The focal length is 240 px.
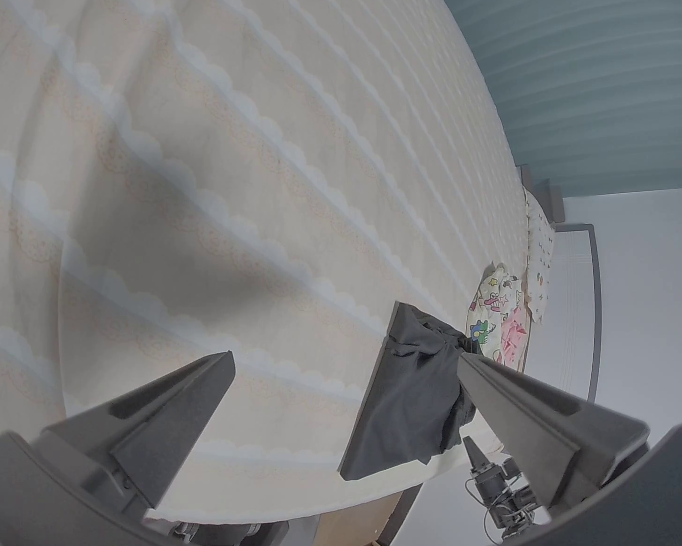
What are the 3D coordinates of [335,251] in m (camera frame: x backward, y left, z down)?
(-0.221, 0.005, -0.020)

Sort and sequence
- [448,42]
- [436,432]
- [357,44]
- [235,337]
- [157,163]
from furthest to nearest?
[448,42]
[436,432]
[357,44]
[235,337]
[157,163]

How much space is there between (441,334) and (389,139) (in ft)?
0.954

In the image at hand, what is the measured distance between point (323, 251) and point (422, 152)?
0.798ft

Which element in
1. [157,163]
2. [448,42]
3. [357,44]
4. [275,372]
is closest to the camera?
[157,163]

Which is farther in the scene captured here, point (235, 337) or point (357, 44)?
point (357, 44)

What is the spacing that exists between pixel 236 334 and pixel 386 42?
428 mm

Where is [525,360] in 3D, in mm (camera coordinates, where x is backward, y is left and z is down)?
(-1163, -1045, 530)

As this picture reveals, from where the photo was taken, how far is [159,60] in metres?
0.101

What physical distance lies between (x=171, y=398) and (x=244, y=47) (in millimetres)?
236

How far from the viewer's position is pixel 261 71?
153 mm

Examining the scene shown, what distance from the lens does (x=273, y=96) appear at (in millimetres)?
164

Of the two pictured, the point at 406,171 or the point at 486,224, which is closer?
the point at 406,171

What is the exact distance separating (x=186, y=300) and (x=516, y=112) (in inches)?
70.23

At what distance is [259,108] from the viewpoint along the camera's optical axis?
0.517 ft

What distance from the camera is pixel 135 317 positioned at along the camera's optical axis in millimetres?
117

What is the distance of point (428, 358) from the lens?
0.314m

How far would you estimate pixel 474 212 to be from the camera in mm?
497

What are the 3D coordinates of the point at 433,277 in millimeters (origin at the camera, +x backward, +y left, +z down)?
(-359, -142, 8)

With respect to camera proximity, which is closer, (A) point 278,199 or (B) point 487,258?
(A) point 278,199

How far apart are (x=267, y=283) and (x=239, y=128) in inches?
4.61

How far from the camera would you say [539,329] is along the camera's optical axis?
46.39 inches

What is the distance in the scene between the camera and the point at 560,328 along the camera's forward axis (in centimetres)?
109.5
